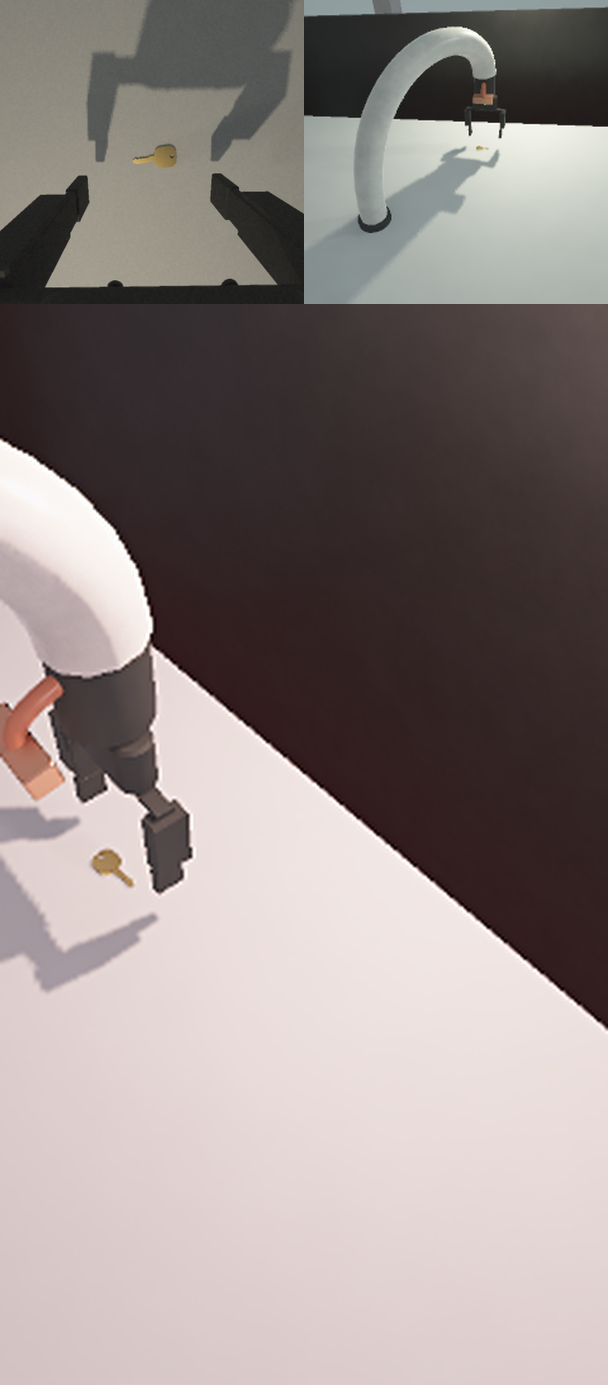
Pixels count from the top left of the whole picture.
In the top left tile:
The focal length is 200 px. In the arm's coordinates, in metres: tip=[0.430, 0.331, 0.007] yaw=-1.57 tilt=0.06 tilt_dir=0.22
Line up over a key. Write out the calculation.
Key: at (160, 158)
Spot straight below the gripper: (147, 174)
Error right in the picture: about 0.013 m
Error up in the picture: about 0.017 m
Picture right, in the arm's axes = (cos(yaw), sin(yaw)) = (cos(-1.57), sin(-1.57)) = (0.001, -1.000)
Picture up, in the arm's axes = (-sin(yaw), cos(yaw)) = (1.000, 0.001)
Move = error right * picture right + error up * picture up = 0.013 * (0.001, -1.000) + 0.017 * (1.000, 0.001) = (0.017, -0.013) m
Goal = tip + move = (0.430, 0.331) + (0.017, -0.013) = (0.447, 0.318) m
Distance to move = sqrt(0.017^2 + (-0.013)^2) = 0.021 m
Lined up before the move (within 0.02 m)? 0.021 >= 0.02, so no
